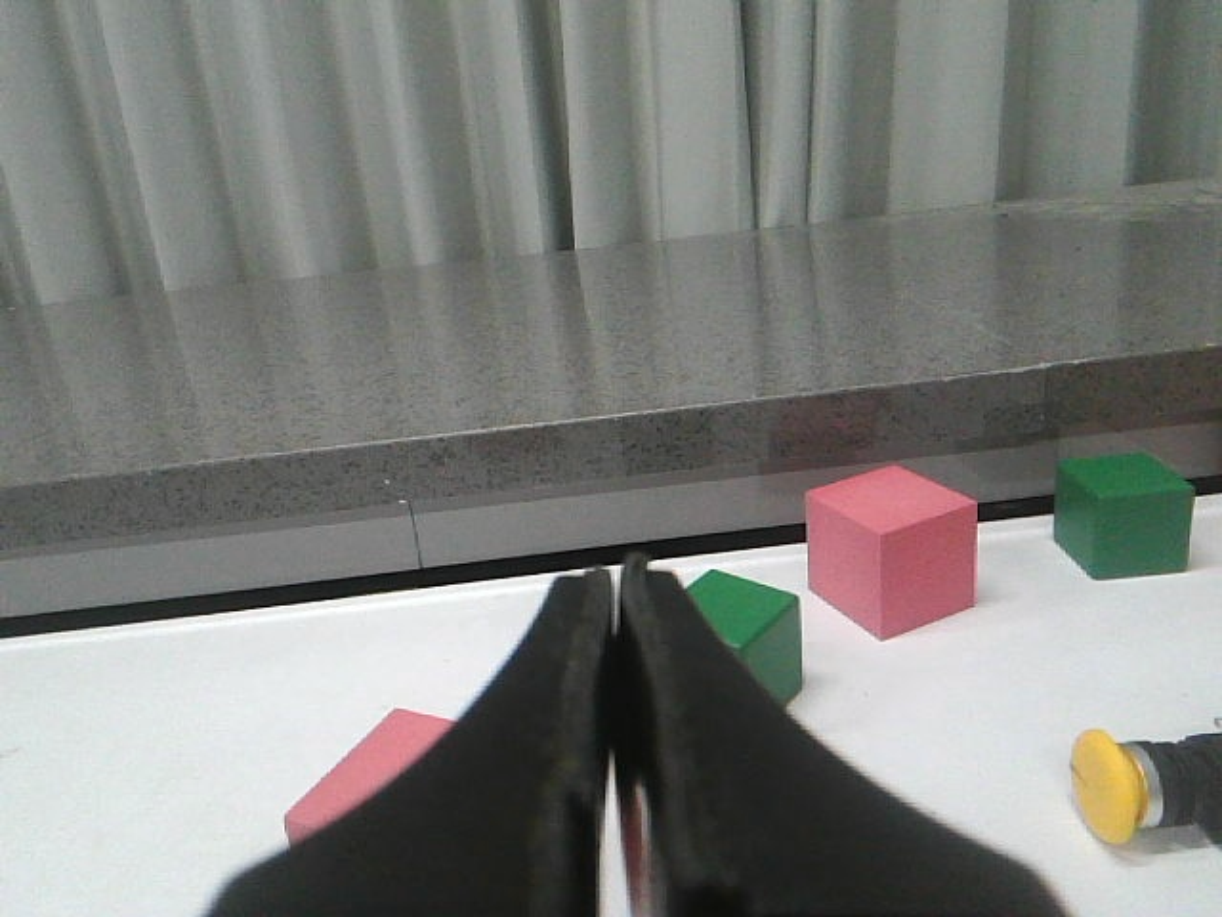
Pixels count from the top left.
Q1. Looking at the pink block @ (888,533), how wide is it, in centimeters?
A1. 8.3 cm.

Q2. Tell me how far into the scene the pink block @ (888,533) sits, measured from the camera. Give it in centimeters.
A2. 44.9 cm.

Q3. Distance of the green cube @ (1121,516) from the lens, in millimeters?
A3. 483 mm.

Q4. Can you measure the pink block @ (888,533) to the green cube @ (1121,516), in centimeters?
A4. 13.3 cm.

